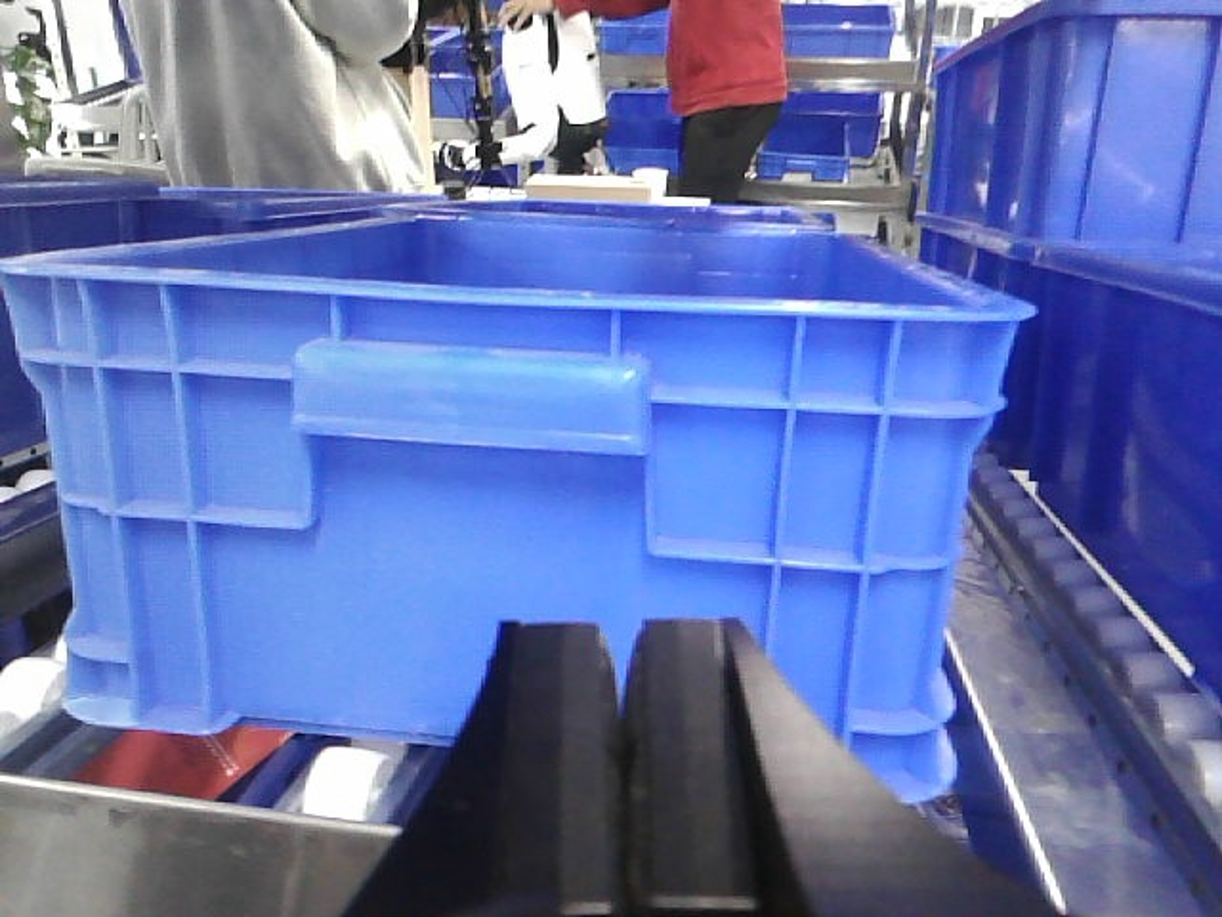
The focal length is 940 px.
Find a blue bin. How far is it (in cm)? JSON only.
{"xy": [392, 438], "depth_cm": 26.8}
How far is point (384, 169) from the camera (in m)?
1.361
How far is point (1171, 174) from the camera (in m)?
0.614
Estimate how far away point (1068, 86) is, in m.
0.609
